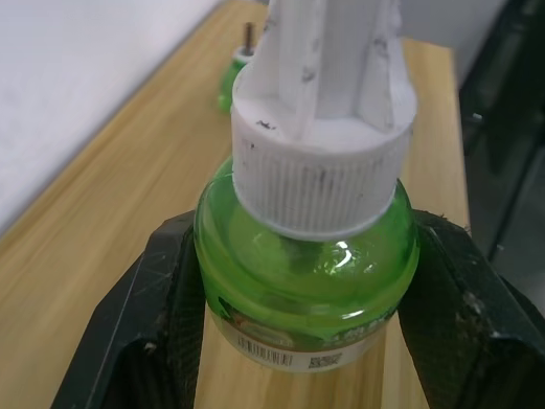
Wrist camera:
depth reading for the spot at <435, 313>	70 millimetres.
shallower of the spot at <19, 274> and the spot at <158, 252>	The spot at <158, 252>.
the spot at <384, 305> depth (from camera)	69 millimetres.
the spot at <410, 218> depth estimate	74 millimetres.
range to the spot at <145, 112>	351 millimetres.
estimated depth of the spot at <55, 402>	54 millimetres.
